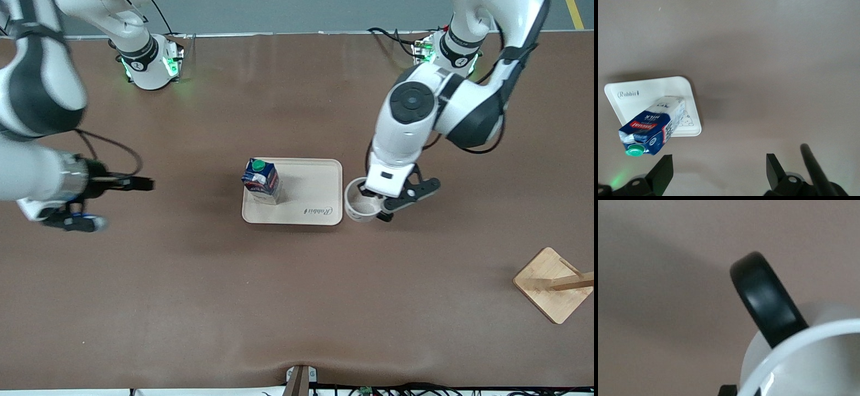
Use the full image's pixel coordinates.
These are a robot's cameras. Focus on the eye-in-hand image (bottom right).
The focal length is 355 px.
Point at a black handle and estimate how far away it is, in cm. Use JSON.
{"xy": [763, 295], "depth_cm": 13.3}
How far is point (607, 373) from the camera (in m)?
0.396
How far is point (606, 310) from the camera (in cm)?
39.0
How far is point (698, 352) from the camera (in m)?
0.389
